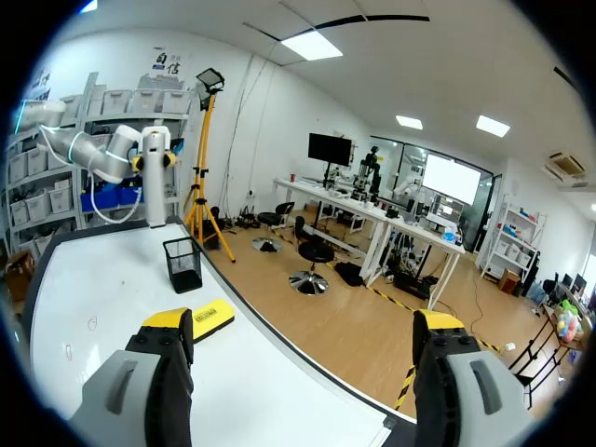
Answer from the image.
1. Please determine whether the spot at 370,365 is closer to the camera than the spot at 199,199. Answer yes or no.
Yes
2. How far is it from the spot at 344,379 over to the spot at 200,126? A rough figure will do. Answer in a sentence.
Going straight from the spot at 344,379 to the spot at 200,126 covers 2.9 metres.
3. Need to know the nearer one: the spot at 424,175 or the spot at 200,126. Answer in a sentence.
Between the spot at 424,175 and the spot at 200,126, the one more in the foreground is the spot at 424,175.
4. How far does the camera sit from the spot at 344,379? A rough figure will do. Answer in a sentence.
Measured from the camera, the spot at 344,379 is 0.9 metres away.
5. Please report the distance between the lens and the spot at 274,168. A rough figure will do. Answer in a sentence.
Along the camera's viewing axis, the spot at 274,168 is 3.2 metres out.
